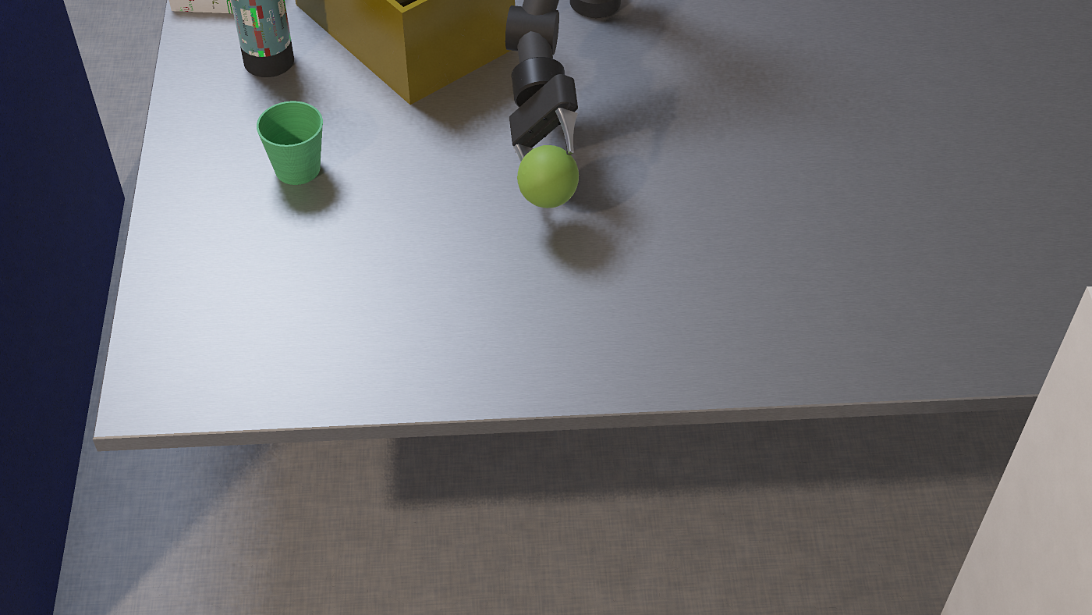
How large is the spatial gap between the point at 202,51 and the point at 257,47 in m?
0.129

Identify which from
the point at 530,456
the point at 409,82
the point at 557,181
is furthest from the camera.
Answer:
the point at 530,456

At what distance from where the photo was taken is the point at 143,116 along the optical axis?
119.30 inches

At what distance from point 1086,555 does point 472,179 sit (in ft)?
3.264

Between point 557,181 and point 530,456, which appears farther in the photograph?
point 530,456

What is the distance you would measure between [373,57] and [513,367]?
0.592 m

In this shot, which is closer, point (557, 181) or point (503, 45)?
point (557, 181)

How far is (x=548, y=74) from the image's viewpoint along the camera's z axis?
1971 millimetres

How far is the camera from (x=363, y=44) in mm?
2169

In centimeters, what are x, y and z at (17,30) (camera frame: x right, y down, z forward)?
(-81.2, -42.5, 224.5)

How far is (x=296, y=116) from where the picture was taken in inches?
80.11

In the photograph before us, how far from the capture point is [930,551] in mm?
2381

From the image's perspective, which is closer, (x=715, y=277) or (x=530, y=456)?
(x=715, y=277)

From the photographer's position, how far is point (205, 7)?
89.36 inches

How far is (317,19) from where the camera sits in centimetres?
225.5

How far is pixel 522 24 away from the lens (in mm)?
2016

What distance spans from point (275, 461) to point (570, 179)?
2.856ft

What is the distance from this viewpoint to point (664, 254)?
1.960 m

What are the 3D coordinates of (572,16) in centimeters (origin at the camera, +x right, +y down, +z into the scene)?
(4.1, -45.3, 227.7)

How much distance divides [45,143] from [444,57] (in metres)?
0.710

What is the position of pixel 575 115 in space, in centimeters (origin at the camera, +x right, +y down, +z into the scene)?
(3.9, -25.4, 193.8)

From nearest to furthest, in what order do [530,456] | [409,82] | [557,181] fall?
1. [557,181]
2. [409,82]
3. [530,456]

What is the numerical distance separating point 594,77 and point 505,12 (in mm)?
165
